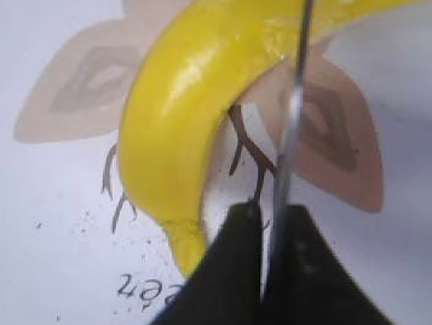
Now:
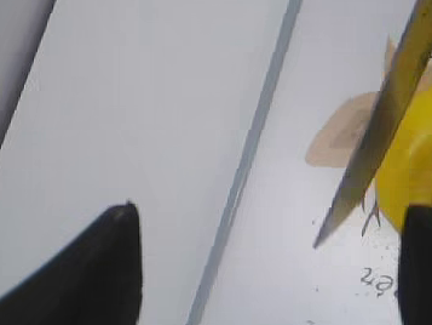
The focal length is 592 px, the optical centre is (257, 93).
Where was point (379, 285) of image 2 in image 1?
[144, 294]
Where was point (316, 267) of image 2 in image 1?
[51, 286]
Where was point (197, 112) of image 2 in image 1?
out of view
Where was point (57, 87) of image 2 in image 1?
out of view
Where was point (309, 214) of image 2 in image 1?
[31, 212]
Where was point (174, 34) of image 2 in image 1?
out of view
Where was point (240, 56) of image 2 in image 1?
out of view
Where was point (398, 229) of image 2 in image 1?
[161, 221]
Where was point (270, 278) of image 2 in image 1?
out of view
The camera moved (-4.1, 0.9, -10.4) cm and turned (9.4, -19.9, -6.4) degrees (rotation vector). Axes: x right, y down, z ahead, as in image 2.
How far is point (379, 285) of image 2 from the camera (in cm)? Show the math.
In image 1: (144, 294)
Lens distortion: small
With the camera's turn undone = (144, 294) rotated by (-9.4, 19.9, 6.4) degrees = (322, 404)
Disparity in y = 404 - 285 = 119 px
Pixels from centre = 404 - 93 = 311 px
Depth = (focal length · move down - pixels from centre · move ahead) / disparity = (592 · 0.9 - 311 · (-10.4)) / 119 = (532.8 - (-3234.4)) / 119 = 3767.2 / 119 = 31.7 cm
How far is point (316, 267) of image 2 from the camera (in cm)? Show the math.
In image 1: (51, 286)
Lens distortion: small
With the camera's turn undone = (51, 286) rotated by (-9.4, 19.9, 6.4) degrees = (233, 371)
Disparity in y = 371 - 267 = 104 px
Pixels from centre = 371 - 93 = 278 px
Depth = (focal length · move down - pixels from centre · move ahead) / disparity = (592 · 0.9 - 278 · (-10.4)) / 104 = (532.8 - (-2891.2)) / 104 = 3424 / 104 = 32.9 cm
